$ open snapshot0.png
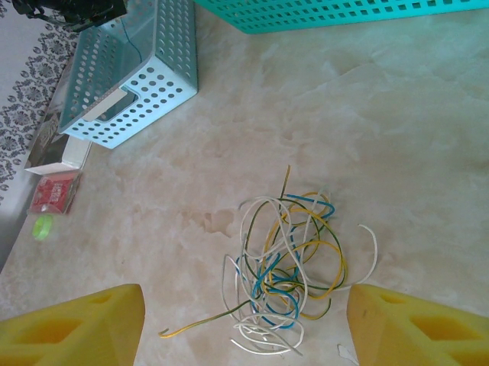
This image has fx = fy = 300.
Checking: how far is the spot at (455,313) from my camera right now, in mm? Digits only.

71

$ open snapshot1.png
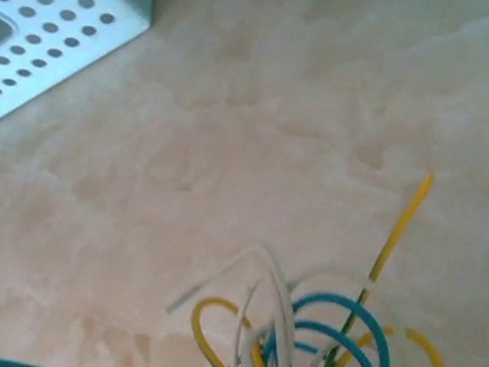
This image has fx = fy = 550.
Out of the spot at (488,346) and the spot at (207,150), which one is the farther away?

spot at (207,150)

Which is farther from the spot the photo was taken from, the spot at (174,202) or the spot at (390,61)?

spot at (174,202)

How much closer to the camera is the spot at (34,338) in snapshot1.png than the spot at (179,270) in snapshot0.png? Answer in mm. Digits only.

53

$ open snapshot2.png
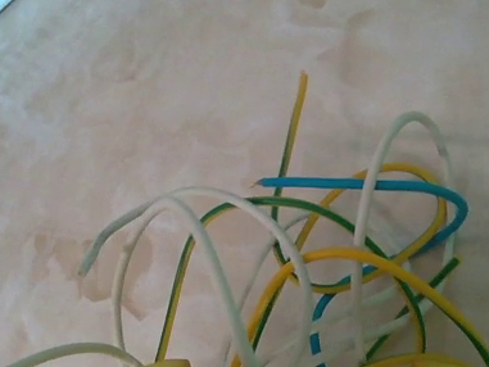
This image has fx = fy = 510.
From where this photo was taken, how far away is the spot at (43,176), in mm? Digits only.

227

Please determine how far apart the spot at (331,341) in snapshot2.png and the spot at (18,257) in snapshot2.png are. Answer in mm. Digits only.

155

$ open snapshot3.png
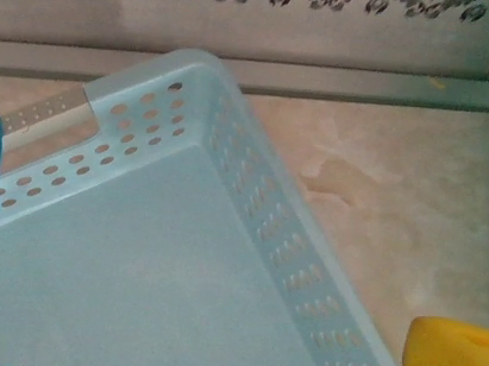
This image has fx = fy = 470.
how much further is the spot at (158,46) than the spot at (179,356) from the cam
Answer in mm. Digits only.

84

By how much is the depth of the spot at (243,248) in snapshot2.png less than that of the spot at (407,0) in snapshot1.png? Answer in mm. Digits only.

77

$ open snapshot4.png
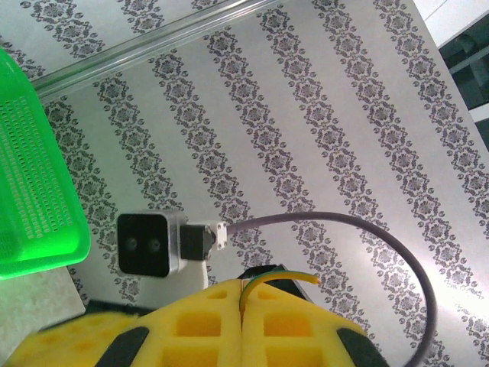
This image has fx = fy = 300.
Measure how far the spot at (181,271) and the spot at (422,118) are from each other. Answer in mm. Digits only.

711

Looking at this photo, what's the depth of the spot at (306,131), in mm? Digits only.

685

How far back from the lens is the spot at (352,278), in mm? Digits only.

677

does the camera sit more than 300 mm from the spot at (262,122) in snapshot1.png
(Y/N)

N

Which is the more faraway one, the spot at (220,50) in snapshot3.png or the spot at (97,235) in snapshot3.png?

spot at (220,50) in snapshot3.png

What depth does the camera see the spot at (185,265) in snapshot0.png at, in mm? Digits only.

312

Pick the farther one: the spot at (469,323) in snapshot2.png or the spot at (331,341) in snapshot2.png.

spot at (331,341) in snapshot2.png

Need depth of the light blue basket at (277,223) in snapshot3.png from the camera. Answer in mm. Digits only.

225

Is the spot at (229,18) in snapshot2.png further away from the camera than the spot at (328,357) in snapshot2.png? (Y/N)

Y

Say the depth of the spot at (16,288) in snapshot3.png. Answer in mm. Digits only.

249

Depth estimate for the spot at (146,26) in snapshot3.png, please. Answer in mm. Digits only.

314

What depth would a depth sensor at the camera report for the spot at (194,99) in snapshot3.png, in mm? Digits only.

241

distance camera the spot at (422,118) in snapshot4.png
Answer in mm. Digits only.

693

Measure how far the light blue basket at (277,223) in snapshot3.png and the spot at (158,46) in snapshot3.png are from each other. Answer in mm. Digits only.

178

